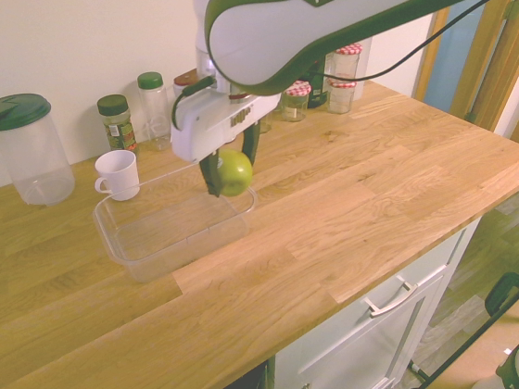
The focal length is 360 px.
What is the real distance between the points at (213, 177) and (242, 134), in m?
0.089
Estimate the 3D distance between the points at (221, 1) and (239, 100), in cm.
17.3
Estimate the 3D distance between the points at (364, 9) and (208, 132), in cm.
24.5
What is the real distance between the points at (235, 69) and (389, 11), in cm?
12.0
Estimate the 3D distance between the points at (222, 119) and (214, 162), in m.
0.067
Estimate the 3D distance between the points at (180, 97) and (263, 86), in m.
0.136
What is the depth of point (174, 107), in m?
0.405
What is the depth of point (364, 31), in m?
0.252
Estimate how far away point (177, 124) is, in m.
0.420
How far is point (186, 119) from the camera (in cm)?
41.5
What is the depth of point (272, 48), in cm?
27.7
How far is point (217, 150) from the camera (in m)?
0.492
